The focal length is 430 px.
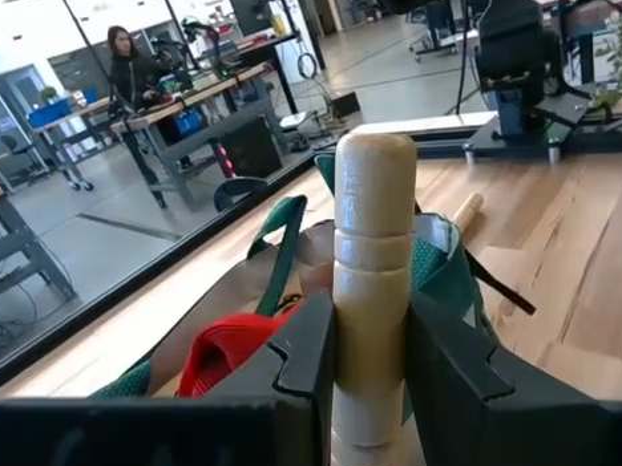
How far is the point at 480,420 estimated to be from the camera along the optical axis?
6.2 centimetres

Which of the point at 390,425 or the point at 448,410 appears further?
the point at 390,425

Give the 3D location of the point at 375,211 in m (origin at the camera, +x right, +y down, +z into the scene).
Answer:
(0.014, -0.004, 0.091)

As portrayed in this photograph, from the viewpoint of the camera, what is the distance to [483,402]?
60mm

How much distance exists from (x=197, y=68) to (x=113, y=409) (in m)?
4.131

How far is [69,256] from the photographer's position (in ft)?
11.967

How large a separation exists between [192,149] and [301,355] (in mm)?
3673

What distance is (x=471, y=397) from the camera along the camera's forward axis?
0.064 meters

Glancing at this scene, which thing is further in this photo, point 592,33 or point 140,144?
point 140,144

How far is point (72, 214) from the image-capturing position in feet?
15.069

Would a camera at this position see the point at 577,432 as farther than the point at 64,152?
No

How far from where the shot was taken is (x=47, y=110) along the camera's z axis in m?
4.955

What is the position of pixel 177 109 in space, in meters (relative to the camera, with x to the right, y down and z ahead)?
(-1.036, -0.959, 3.378)

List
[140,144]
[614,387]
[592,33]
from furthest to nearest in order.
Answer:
[140,144] > [592,33] > [614,387]

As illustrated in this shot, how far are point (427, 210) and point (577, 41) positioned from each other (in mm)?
1265

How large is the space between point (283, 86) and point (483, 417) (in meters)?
4.890

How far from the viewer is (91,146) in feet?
17.258

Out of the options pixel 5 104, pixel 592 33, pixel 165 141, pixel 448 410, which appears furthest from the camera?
pixel 5 104

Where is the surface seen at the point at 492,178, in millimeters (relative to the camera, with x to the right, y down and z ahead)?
(231, -69, 541)

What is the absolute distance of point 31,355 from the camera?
1.710ft

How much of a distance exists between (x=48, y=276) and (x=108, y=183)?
2489 mm

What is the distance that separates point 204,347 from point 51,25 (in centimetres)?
599.3

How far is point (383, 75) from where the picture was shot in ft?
18.120
